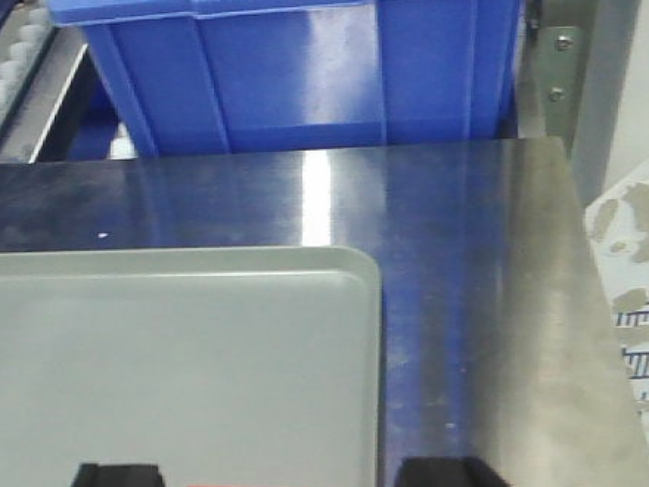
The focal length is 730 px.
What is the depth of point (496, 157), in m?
0.562
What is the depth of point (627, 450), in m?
0.364
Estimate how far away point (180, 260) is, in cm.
50.8
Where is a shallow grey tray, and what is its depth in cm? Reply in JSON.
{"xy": [221, 366], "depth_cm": 44.5}
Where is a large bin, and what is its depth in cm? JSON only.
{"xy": [214, 68], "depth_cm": 56.9}
